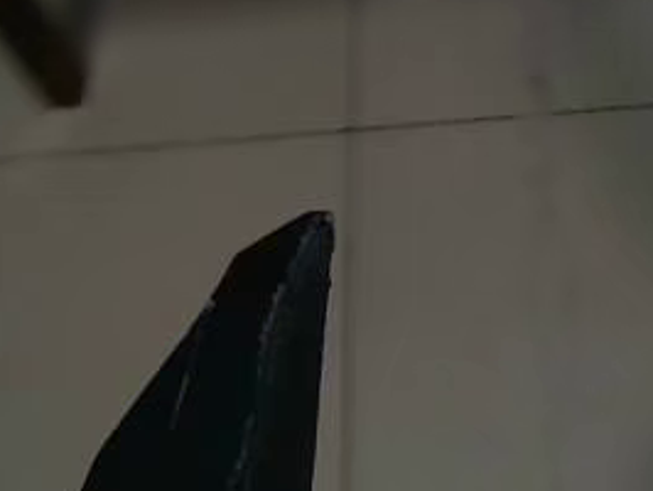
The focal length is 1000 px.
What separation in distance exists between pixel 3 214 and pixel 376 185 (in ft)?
1.167

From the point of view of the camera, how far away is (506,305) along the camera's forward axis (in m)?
0.864

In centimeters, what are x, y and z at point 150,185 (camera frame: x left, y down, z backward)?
(16.4, -5.9, -97.7)

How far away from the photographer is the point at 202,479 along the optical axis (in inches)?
3.00

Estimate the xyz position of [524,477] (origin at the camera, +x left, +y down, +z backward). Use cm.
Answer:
(-15.7, 18.1, -80.6)

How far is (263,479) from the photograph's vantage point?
0.082 meters

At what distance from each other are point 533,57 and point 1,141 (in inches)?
21.02

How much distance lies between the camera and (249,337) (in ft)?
0.286

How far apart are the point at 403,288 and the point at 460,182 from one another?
11.3 centimetres

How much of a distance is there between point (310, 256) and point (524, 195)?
82.2 centimetres

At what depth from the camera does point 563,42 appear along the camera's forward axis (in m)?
0.959

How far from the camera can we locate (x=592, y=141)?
2.986ft

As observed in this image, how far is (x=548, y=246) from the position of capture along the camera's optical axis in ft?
2.880

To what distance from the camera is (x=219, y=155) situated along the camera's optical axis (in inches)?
38.45

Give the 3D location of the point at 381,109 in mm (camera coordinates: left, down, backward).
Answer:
(-54, -132, -966)

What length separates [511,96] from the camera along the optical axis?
944mm

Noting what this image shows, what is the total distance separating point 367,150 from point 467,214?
0.117 meters
